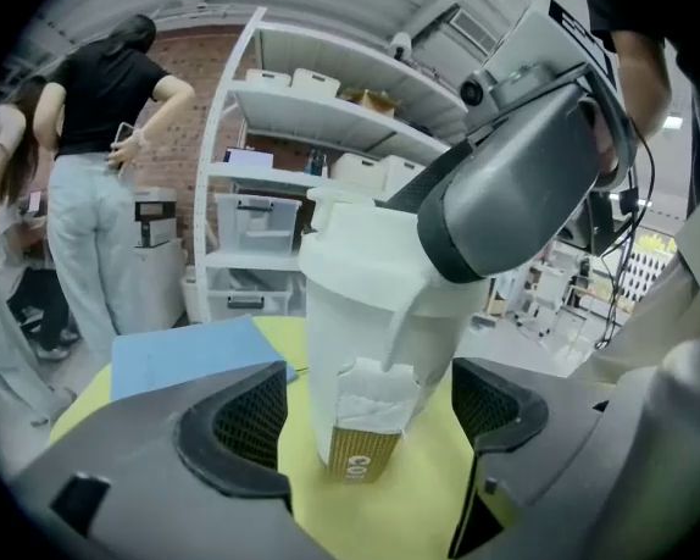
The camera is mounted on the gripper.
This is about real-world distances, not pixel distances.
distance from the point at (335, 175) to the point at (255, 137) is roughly 786 millimeters
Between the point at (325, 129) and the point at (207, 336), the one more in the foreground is the point at (207, 336).
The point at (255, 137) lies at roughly 1109 millimeters from the camera.
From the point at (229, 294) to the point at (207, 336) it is 657 millimeters.
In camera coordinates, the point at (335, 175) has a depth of 1004 millimeters.
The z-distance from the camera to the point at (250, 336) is 267 millimeters.
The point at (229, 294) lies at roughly 788 millimeters from the camera.
